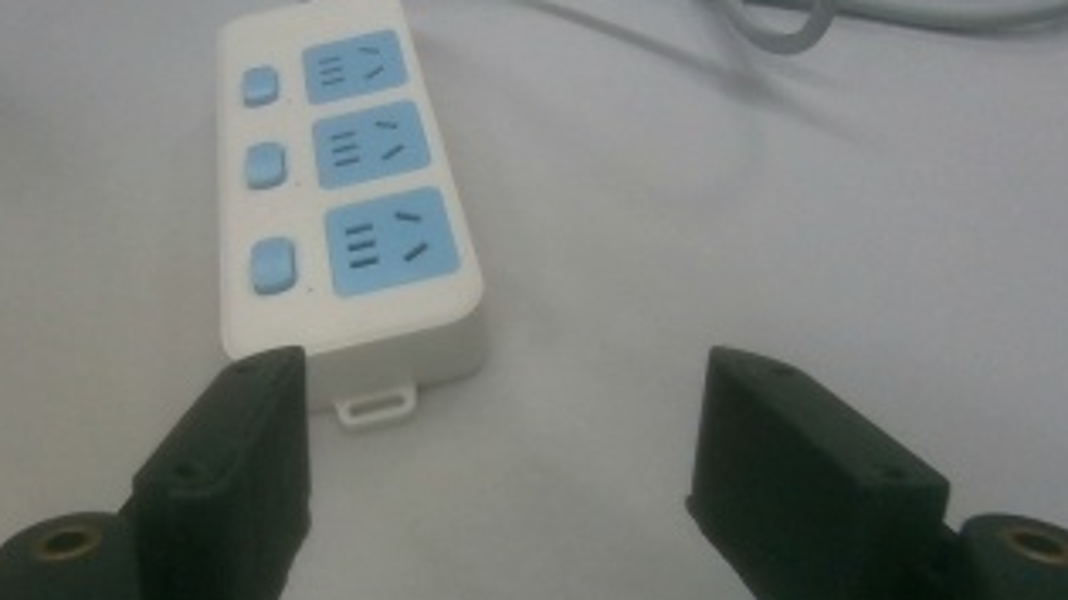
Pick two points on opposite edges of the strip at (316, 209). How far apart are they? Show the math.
Actual size: about 7.2 cm
Edge pixels: (217, 215), (458, 201)
Apparent size = sqrt((458 - 217)^2 + (215 - 201)^2) = 241 px
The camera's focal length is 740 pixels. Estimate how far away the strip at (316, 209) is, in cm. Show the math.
Depth = focal length * actual size / apparent size = 740 * 7.2 / 241 = 22.1 cm
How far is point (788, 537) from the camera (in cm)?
8.0
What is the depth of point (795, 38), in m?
0.25
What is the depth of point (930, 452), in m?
0.19
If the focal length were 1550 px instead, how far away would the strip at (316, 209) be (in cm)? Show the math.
Depth = focal length * actual size / apparent size = 1550 * 7.2 / 241 = 46.3 cm
